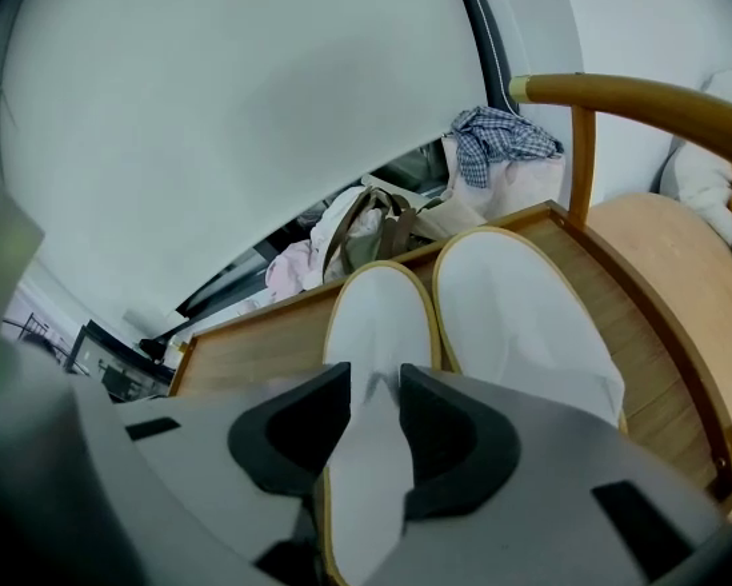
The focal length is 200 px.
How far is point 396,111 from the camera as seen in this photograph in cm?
39.0

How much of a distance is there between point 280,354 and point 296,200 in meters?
0.49

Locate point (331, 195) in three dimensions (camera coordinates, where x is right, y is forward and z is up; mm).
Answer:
(-108, 562, 292)

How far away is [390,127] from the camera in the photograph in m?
0.42

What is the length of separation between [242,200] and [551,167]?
76.1 cm

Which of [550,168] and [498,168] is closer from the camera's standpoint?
[550,168]

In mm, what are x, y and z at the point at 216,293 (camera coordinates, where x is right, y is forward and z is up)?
(-956, 1141, -19)

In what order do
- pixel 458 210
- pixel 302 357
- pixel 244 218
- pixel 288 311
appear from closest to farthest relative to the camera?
pixel 302 357
pixel 288 311
pixel 458 210
pixel 244 218

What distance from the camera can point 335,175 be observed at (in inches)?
20.19

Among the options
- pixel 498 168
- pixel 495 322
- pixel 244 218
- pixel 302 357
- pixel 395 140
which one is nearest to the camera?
pixel 495 322

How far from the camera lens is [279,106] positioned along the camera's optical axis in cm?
34.5

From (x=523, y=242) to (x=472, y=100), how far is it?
55.3 centimetres

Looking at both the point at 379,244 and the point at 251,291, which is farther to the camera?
the point at 251,291

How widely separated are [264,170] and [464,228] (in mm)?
532

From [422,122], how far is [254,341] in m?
0.62

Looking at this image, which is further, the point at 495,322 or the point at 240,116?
the point at 240,116

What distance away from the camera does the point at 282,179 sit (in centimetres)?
49.7

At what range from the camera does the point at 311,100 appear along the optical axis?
0.35m

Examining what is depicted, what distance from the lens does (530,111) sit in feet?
0.92

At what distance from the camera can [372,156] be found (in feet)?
1.58

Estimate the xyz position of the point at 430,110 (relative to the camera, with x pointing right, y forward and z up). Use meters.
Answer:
(0.164, 0.388, 0.476)

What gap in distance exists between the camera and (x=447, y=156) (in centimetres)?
47.3

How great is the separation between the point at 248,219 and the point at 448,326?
0.67 m
